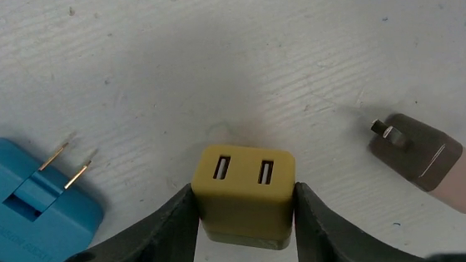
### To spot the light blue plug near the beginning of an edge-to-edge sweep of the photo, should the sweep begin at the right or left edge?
left

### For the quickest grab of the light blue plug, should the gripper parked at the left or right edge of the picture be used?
left

